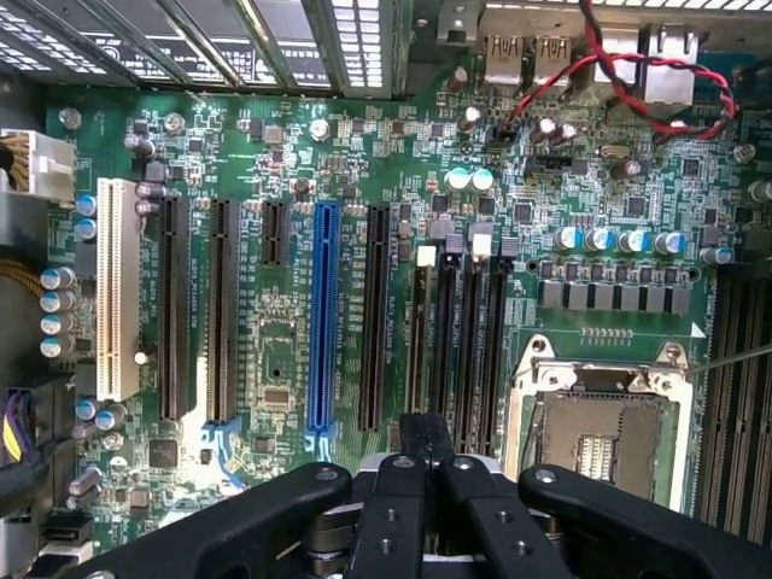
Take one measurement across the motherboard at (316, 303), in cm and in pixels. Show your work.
Real span ≈ 26.5 cm
Edge pixels: (75, 319), (714, 277)
Span in the image = √((714 - 75)² + (319 - 277)²) = 640 px
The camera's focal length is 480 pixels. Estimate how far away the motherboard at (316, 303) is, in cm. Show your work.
Distance from the camera = focal length · real span / span in the image = 480 · 26.5 / 640 = 19.9 cm
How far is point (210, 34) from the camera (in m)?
0.14
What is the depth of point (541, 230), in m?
0.19
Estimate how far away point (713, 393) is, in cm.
19.8
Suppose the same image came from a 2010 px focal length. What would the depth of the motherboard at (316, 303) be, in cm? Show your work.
Distance from the camera = focal length · real span / span in the image = 2010 · 26.5 / 640 = 83.2 cm
